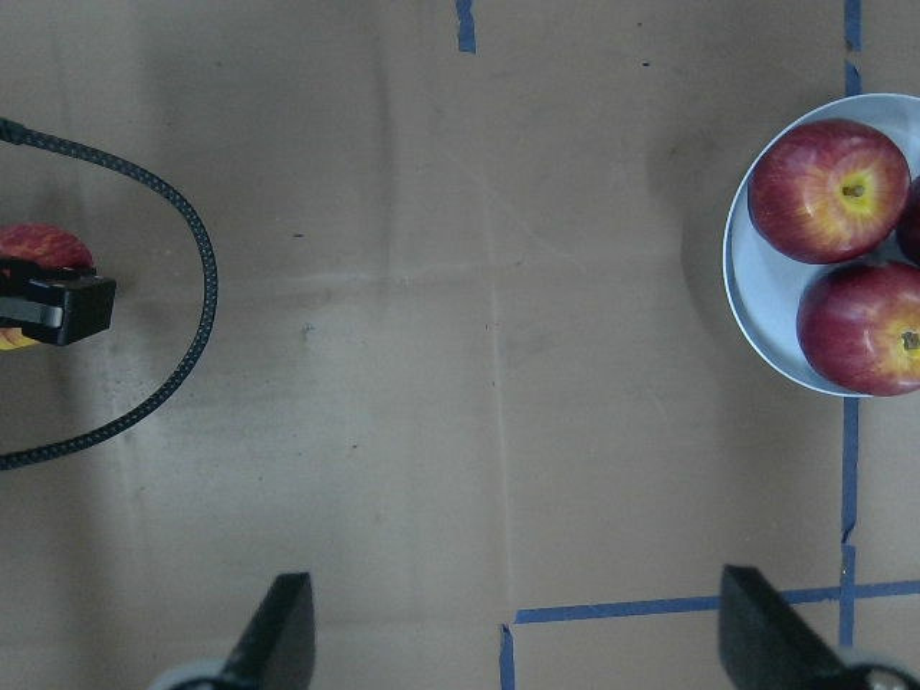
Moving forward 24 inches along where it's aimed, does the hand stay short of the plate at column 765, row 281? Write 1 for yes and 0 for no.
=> 0
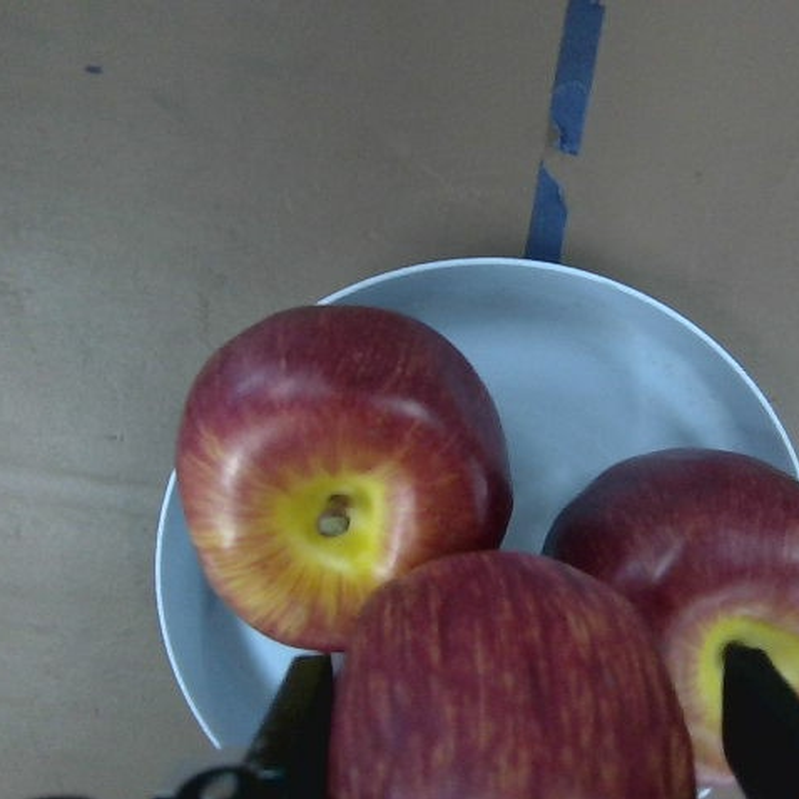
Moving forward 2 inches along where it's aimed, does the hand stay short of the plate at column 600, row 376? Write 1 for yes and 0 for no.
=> 1
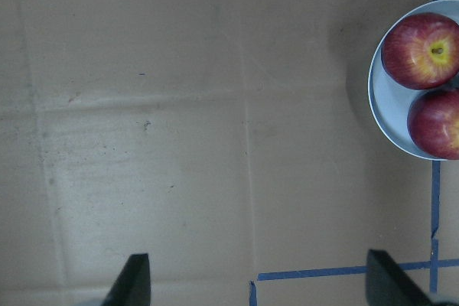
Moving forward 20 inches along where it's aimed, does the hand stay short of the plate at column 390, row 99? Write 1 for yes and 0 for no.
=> 0
